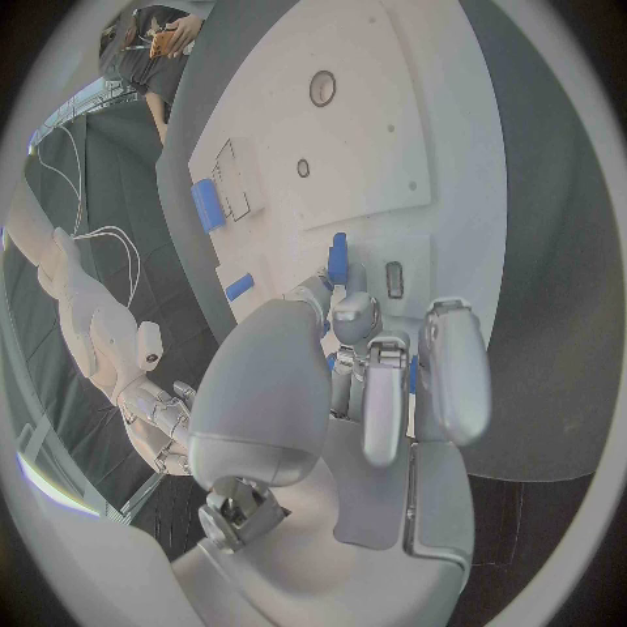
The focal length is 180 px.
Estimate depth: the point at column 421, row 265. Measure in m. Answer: 0.106 m
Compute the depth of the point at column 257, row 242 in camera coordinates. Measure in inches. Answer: 8.2 in
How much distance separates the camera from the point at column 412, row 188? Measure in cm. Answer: 9.0 cm
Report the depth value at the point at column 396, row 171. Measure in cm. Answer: 9.0 cm
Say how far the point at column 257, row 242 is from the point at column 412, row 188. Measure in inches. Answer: 7.0 in
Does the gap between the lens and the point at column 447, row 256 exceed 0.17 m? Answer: no
